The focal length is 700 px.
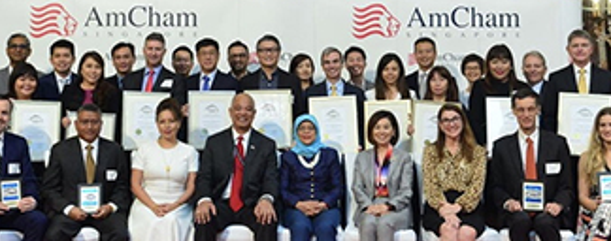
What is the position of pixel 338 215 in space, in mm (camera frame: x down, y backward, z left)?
(639, -4666, -220)

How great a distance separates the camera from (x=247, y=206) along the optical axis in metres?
4.74

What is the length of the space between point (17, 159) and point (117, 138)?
1080 mm

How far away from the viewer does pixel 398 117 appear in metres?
5.38

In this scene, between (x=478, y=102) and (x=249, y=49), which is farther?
(x=249, y=49)

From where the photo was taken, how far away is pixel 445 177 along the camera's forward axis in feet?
15.1

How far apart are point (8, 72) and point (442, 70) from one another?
3704 mm

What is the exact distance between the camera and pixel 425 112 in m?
5.35

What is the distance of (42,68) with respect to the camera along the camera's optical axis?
6890 millimetres

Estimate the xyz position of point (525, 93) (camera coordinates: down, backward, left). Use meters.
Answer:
(-0.18, -4.66, -1.45)

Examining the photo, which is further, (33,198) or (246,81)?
(246,81)

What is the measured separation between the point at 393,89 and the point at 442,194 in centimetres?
138

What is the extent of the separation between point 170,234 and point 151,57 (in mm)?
1896

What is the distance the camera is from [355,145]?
539cm

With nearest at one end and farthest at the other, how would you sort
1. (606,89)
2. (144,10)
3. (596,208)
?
(596,208) < (606,89) < (144,10)

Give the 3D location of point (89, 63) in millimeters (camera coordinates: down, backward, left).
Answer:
(-452, -5464, 1701)

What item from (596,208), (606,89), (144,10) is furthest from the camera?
(144,10)

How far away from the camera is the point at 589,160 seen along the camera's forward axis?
4.52 m

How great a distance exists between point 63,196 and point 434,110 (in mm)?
2788

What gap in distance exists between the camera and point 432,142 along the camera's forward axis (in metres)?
4.98

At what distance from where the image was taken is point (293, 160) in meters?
4.79

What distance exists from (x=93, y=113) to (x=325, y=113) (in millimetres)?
1751

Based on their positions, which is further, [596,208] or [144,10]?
[144,10]
